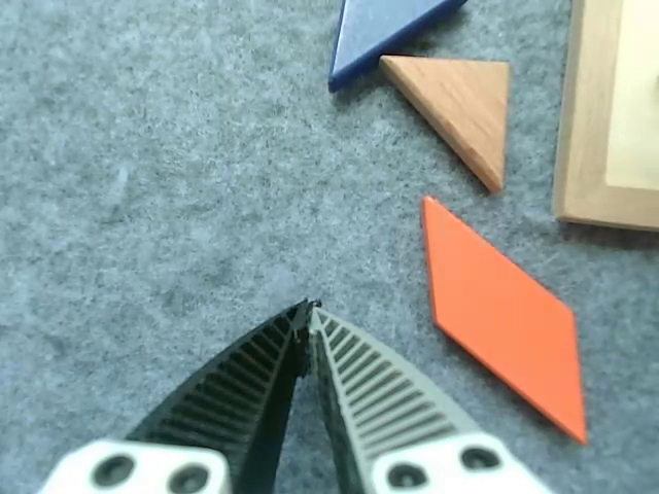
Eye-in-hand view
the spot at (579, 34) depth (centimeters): 13
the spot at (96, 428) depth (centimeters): 13
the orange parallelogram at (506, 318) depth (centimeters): 12
